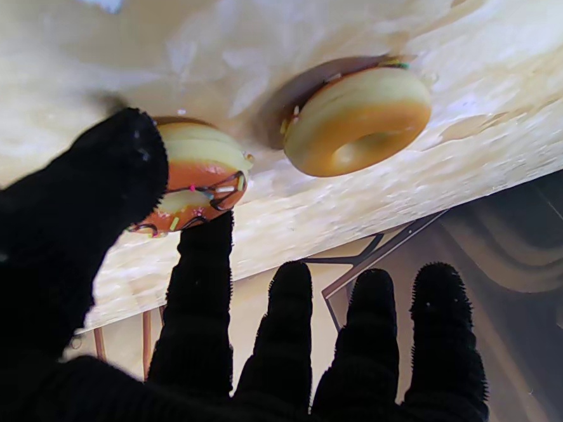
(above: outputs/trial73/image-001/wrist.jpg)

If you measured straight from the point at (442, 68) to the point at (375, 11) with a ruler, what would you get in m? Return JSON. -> {"estimate_m": 0.051}
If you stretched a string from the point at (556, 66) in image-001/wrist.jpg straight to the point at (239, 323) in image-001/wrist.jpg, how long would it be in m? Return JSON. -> {"estimate_m": 0.374}
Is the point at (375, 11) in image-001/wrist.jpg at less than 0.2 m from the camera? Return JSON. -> {"estimate": true}
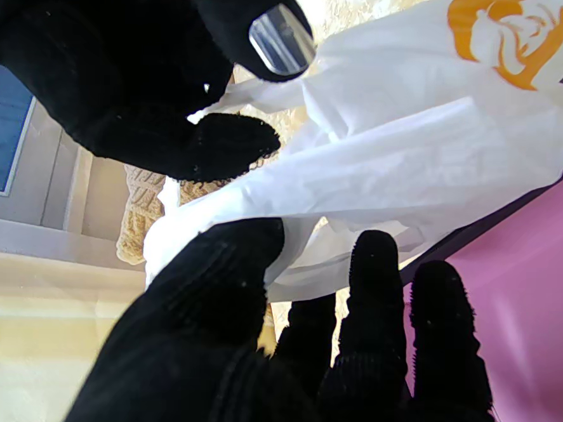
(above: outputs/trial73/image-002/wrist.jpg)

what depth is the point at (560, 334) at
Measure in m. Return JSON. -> {"estimate_m": 0.189}
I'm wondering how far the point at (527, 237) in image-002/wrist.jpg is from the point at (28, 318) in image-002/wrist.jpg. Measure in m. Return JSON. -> {"estimate_m": 0.391}
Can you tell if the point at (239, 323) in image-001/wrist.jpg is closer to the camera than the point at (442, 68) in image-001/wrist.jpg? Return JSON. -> {"estimate": false}
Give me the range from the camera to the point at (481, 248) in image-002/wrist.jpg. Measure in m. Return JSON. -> {"estimate_m": 0.194}
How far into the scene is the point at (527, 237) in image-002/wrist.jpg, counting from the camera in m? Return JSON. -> {"estimate_m": 0.191}
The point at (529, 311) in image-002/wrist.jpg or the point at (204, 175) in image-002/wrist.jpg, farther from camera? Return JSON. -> {"estimate": "point at (529, 311) in image-002/wrist.jpg"}
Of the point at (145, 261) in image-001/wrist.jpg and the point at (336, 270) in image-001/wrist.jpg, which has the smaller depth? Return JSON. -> {"estimate": "point at (145, 261) in image-001/wrist.jpg"}
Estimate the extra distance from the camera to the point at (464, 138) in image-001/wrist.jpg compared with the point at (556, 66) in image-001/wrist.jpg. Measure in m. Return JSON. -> {"estimate_m": 0.052}
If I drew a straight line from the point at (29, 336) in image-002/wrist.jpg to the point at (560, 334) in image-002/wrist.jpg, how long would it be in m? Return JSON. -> {"estimate_m": 0.395}
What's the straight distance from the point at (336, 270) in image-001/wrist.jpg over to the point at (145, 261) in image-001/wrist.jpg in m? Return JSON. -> {"estimate_m": 0.267}
